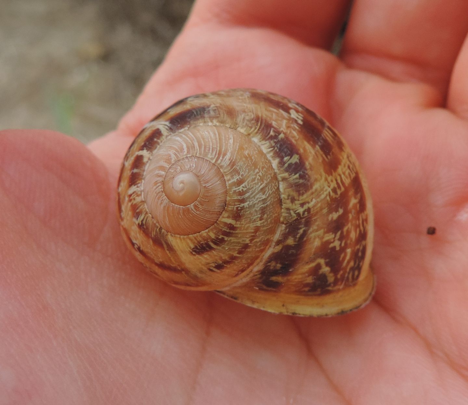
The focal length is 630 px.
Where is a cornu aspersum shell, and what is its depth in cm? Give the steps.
Position in the image: (251, 205)
Opposite edges: (133, 145), (372, 276)
Apparent size = sqrt((372 - 133)^2 + (276 - 145)^2) = 273 px
True size: about 3.2 cm
Depth = focal length * true size / apparent size = 630 * 3.2 / 273 = 7.4 cm
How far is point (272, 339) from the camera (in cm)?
8.6
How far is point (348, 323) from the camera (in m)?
0.087
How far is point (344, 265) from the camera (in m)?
0.078
